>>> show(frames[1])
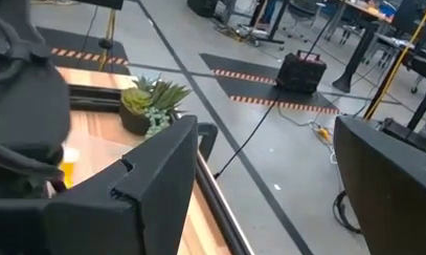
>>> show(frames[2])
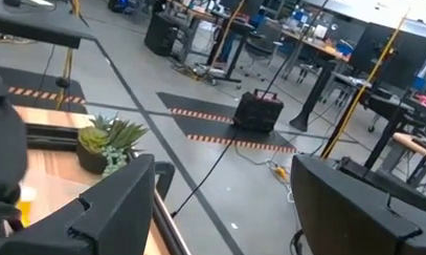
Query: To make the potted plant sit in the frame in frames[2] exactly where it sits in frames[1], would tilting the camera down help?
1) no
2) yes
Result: 2
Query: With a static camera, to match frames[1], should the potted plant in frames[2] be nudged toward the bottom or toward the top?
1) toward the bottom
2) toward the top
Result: 2
